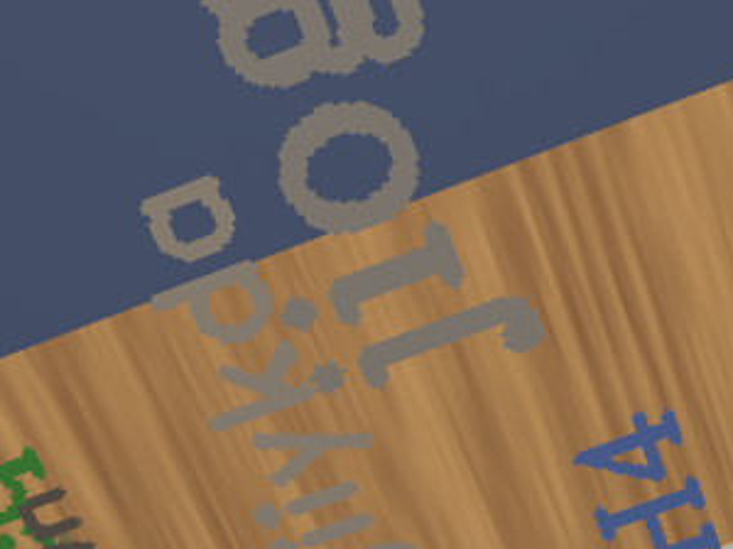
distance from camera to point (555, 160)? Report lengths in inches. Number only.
9.6
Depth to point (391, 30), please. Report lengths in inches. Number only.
9.2
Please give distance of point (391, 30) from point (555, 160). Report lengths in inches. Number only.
1.2
